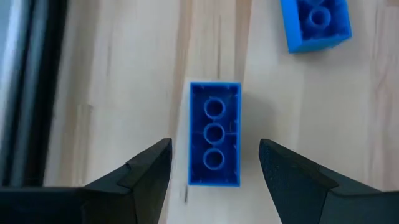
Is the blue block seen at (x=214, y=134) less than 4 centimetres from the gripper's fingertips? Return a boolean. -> True
